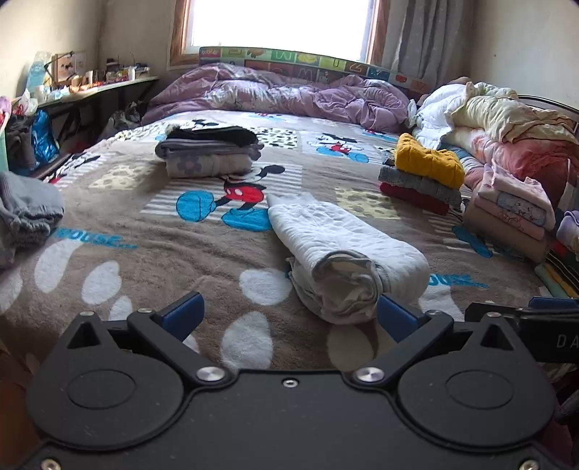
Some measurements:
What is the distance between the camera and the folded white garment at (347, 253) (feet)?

It's roughly 1.0 feet from the lens.

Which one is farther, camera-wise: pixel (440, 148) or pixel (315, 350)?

Pixel (440, 148) is deeper.

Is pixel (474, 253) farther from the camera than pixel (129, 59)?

No

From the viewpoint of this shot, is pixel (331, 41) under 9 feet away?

Yes

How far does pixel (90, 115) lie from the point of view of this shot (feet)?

It's 5.1 feet away.

